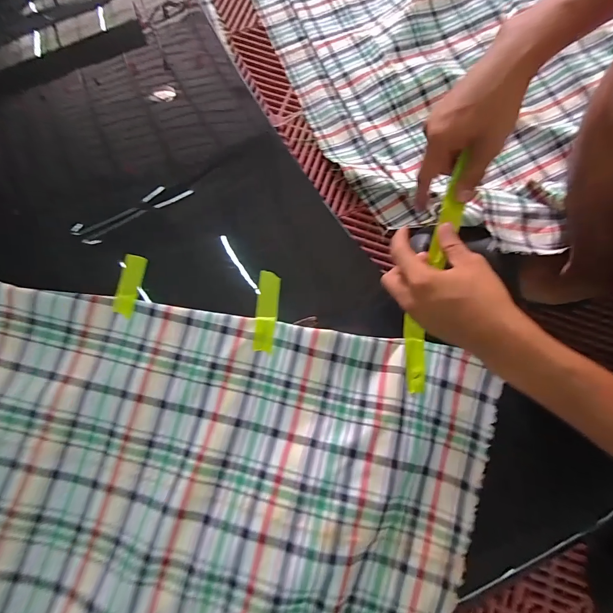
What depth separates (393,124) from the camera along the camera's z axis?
0.541 m

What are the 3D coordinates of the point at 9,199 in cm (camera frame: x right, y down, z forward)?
(-124.1, -44.5, 137.6)

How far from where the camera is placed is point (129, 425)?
1.222 ft

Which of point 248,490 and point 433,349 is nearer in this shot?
point 248,490

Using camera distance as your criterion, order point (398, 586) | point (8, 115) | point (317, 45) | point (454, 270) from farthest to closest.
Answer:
point (8, 115) > point (317, 45) > point (398, 586) > point (454, 270)

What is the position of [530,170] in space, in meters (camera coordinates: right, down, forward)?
(0.355, -0.215, 0.522)

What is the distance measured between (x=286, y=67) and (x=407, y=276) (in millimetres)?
502

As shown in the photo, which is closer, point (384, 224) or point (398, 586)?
point (398, 586)

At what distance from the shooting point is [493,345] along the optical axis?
10.47 inches

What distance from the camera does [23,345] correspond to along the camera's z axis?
1.285ft

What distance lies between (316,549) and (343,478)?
67 mm

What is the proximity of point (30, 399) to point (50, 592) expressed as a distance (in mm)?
198

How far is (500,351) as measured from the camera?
0.867 ft

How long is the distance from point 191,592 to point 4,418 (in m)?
0.277

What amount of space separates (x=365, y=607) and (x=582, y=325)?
0.466m

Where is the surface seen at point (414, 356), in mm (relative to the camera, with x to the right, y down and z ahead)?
(128, 59, 390)

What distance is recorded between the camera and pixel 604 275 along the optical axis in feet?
1.222

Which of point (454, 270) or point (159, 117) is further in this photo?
point (159, 117)

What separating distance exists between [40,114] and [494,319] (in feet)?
5.828

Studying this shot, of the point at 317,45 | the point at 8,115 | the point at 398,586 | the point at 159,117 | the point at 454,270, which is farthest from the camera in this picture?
the point at 159,117

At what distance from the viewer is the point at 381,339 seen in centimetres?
38.8

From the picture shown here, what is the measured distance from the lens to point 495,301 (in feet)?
0.862

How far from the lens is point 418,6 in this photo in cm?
56.6
